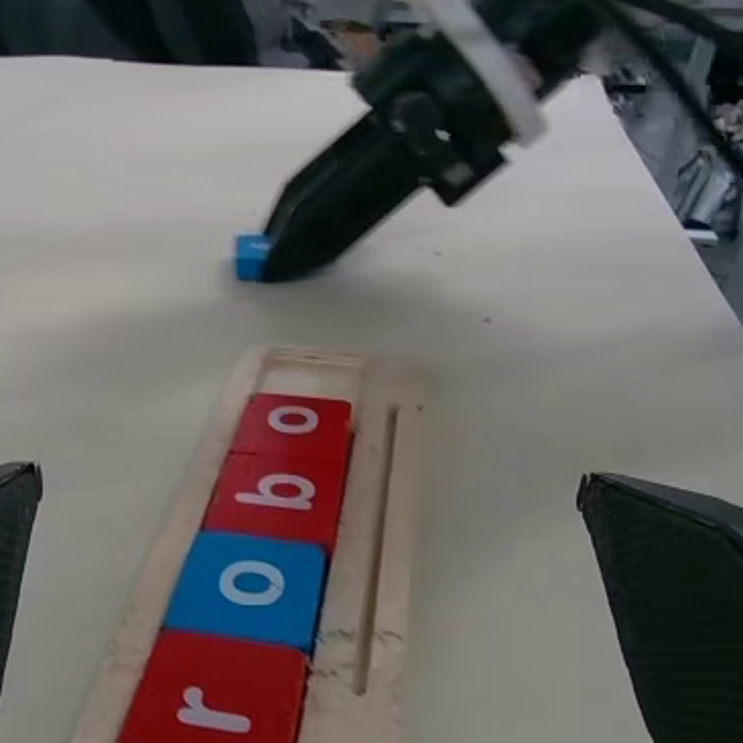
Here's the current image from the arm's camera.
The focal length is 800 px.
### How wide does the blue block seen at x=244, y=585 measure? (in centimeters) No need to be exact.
3 centimeters

